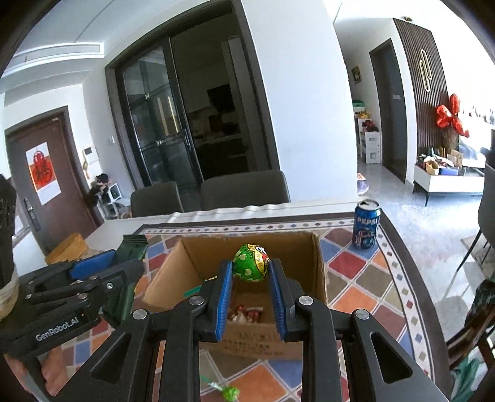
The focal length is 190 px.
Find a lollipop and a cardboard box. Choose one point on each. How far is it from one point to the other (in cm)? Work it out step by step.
Lollipop: pixel (251, 260), depth: about 11.2 cm
Cardboard box: pixel (195, 258), depth: about 34.0 cm
Difference across the image: about 11.9 cm
Depth difference = 34.0 - 11.2 = 22.8 cm
Distance = sqrt(difference across the image^2 + depth difference^2) = sqrt(11.9^2 + 22.8^2) = 25.7 cm
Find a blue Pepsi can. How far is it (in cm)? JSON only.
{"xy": [367, 212], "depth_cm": 35.1}
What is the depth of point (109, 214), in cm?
186.9
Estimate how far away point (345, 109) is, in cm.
105.3
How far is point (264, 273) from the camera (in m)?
0.11
